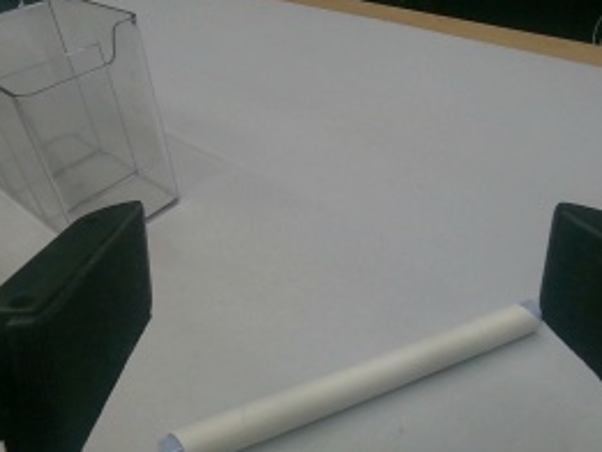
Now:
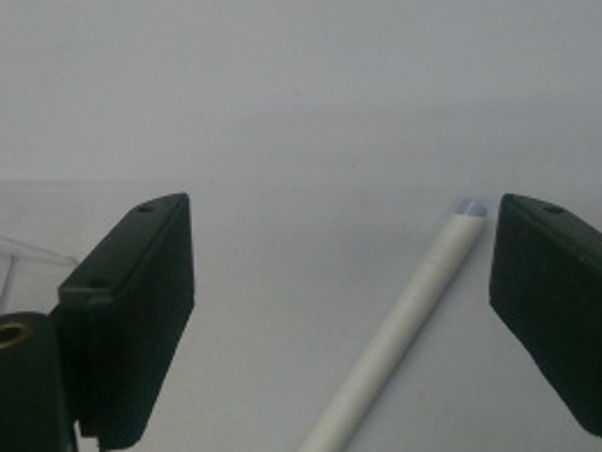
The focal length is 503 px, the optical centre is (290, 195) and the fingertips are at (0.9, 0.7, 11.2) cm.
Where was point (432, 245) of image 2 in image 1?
[483, 316]
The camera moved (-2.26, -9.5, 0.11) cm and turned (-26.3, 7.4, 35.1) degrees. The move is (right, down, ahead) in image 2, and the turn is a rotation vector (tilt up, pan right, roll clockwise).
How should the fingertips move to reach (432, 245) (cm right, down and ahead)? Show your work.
Match in image 1: (483, 316)
Lens distortion: small
Corrected for the turn = (483, 316) rotated by (26.3, -7.4, -35.1) degrees = (385, -21)
Disparity in y = -21 - 245 = -266 px
Pixels from centre = -21 - 195 = -216 px
Depth = (focal length * move down - pixels from centre * move ahead) / disparity = (503 * (-9.5) - (-216) * 0.11) / (-266) = (-4778.5 - (-23.76)) / (-266) = -4754.74 / (-266) = 17.9 cm
Right of the camera = (x - centre x) * depth / focal length = (432 - 290) * 17.9 / 503 = 5.1 cm
Down from the camera = (y - centre y) * depth / focal length = (245 - 195) * 17.9 / 503 = 1.8 cm
From the fingertips = (right, down, depth) - fingertips = (5.1, 1.8, 17.9) - (0.9, 0.7, 11.2) = (4.2, 1.1, 6.7) cm
Between the fingers? no
